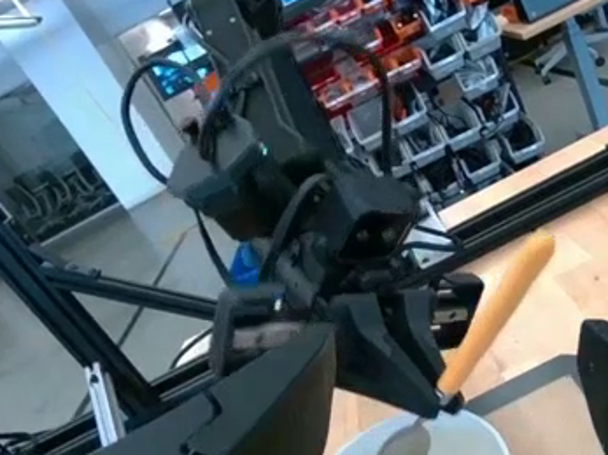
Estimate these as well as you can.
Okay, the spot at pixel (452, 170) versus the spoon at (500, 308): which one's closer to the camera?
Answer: It looks like the spoon at (500, 308) is nearer.
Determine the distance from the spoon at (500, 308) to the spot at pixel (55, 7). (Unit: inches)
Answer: 221.1 in or so.
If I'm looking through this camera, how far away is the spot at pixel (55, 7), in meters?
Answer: Depth: 5.118 m.
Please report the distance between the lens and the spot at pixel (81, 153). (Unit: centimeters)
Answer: It's roughly 549.0 cm from the lens.
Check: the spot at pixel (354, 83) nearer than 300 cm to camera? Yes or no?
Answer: Yes.
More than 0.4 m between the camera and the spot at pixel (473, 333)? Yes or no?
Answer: No.
